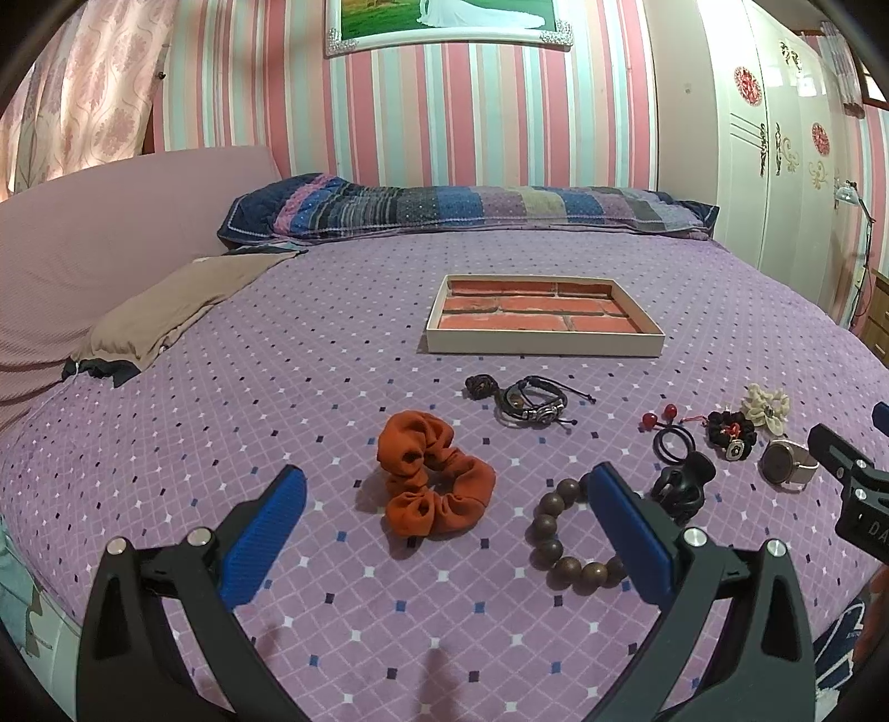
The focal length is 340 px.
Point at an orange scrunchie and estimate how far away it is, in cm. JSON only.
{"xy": [415, 440], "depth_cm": 24.1}
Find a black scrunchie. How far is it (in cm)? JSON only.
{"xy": [720, 422], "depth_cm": 26.9}
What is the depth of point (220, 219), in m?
1.131
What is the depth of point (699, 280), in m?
0.699
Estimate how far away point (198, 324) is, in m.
0.628
